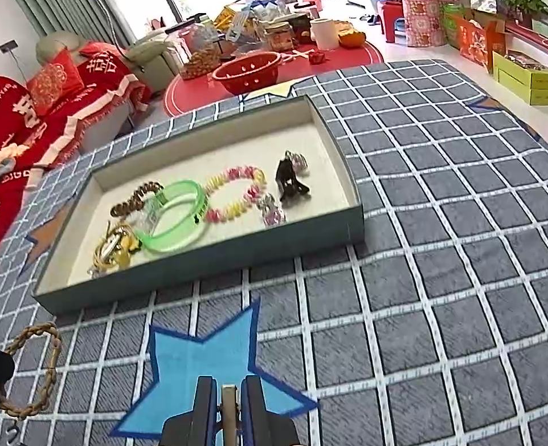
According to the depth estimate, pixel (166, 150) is 16.2 inches from the camera.
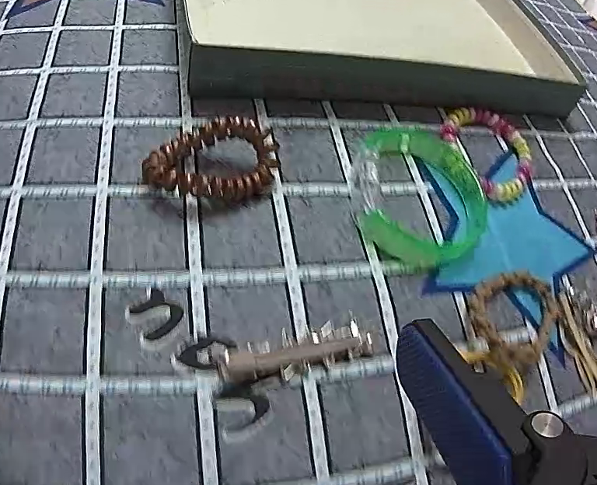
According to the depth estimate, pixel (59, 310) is 6.4 inches from the camera.
